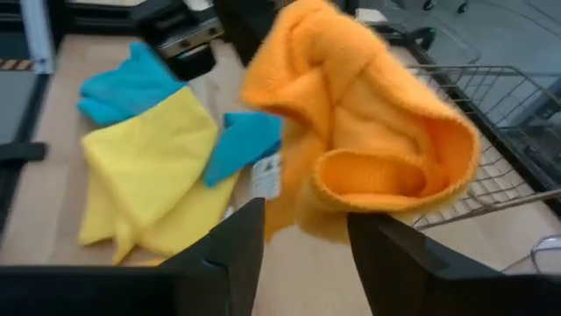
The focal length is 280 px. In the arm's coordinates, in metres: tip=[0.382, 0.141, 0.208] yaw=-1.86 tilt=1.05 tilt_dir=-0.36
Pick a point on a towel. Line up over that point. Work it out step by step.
Towel: pixel (368, 149)
Where the gripper would land: (310, 207)
Gap right in the picture ≈ 0.017 m
Gap up in the picture ≈ 0.011 m
Picture right, in the arm's axes = (cos(yaw), sin(yaw)) = (cos(-1.86), sin(-1.86)) = (-0.285, -0.958)
Picture up, in the arm's axes = (-sin(yaw), cos(yaw)) = (0.958, -0.285)
Move = gap right × picture right + gap up × picture up = 0.017 × (-0.285, -0.958) + 0.011 × (0.958, -0.285) = (0.006, -0.019) m
Goal = tip + move = (0.382, 0.141) + (0.006, -0.019) = (0.388, 0.122) m
Distance to move = √(0.006² + (-0.019)²) = 0.01992 m
Already lined up (within 0.02 m)? 0.01992 < 0.02, so yes
